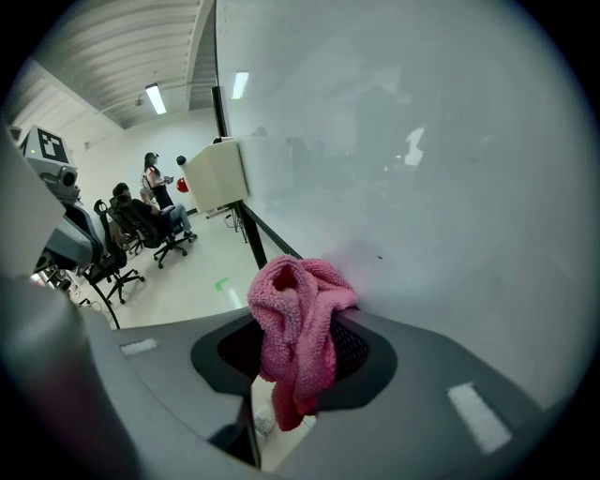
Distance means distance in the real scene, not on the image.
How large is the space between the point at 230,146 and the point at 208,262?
1.739m

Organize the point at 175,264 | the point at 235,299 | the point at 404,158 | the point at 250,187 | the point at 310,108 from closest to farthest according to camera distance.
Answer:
the point at 404,158 → the point at 310,108 → the point at 250,187 → the point at 235,299 → the point at 175,264

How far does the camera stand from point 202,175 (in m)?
0.189

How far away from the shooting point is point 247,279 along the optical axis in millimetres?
1262

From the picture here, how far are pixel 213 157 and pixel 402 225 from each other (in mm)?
245

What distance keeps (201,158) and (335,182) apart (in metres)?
0.215

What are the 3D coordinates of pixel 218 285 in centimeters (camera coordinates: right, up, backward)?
(-76.0, -49.3, -123.2)

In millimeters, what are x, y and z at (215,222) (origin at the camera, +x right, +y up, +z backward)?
(-1619, 238, -2568)

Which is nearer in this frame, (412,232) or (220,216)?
(412,232)

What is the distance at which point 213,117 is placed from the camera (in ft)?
8.710

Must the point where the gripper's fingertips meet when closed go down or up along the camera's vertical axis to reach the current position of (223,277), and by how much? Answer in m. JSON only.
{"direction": "down", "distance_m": 0.380}

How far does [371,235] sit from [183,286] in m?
1.809

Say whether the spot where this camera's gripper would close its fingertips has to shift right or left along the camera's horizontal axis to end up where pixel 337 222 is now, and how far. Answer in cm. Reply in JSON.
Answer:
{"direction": "right", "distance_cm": 2.9}

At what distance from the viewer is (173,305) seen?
1.035 meters

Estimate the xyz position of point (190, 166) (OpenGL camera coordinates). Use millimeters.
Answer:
(-163, 105, -175)

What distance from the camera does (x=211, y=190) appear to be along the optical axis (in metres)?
0.209

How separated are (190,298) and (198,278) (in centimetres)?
25.7

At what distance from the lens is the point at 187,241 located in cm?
204.3

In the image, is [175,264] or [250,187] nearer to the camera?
[250,187]

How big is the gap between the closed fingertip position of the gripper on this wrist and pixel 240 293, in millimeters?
1227

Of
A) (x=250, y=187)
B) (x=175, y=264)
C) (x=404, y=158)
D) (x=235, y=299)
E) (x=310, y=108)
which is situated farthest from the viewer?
(x=175, y=264)

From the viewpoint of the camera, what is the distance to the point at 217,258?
159.8 cm

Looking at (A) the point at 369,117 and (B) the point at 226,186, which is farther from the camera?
(B) the point at 226,186

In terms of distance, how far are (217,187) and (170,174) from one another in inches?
158.02

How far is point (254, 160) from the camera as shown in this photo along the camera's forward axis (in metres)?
0.158

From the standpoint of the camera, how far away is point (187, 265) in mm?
1511

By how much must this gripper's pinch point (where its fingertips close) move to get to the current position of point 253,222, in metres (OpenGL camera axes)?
(-0.122, 0.089, -0.300)
